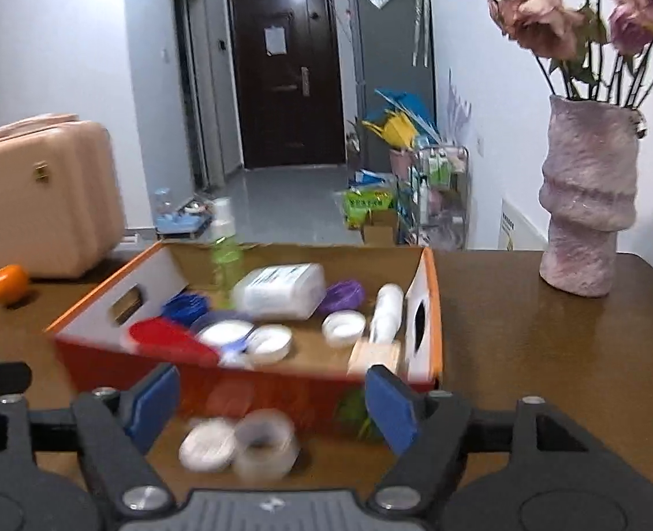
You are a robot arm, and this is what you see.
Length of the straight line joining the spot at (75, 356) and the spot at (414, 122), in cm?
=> 253.9 cm.
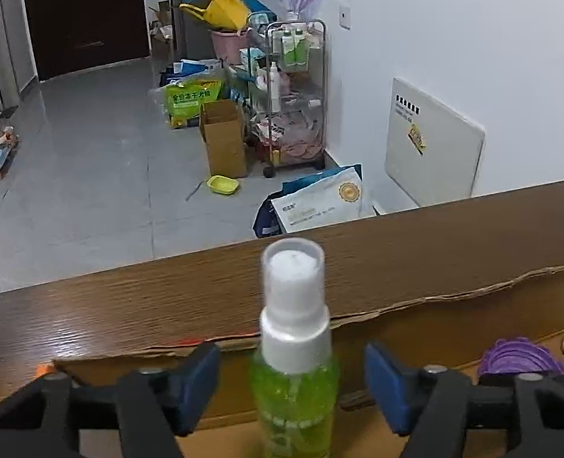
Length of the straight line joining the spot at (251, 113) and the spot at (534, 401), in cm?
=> 205.6 cm.
